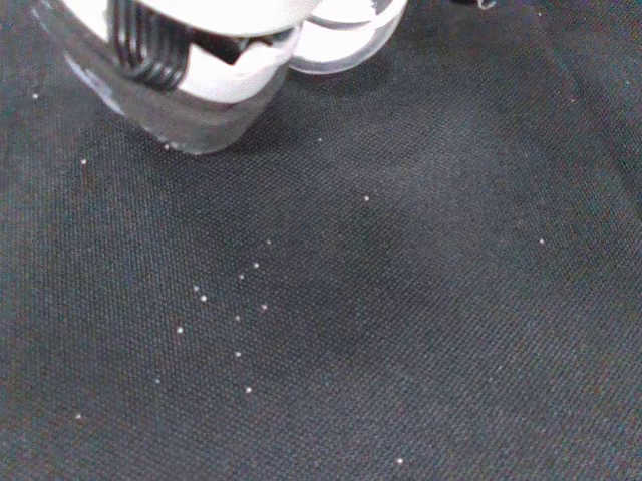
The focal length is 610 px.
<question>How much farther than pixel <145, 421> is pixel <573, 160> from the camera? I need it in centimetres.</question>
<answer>Roughly 3.2 cm</answer>
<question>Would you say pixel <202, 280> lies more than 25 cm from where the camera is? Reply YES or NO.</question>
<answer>NO</answer>
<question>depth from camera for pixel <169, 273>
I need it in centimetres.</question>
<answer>Roughly 10.8 cm</answer>
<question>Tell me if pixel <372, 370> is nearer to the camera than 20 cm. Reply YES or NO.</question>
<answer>YES</answer>
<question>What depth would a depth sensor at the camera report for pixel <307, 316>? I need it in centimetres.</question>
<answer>Roughly 10.6 cm</answer>
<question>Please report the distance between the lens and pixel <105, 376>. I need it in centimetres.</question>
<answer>Roughly 9.8 cm</answer>
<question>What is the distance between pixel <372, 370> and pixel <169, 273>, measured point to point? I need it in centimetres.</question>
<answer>Roughly 3.9 cm</answer>
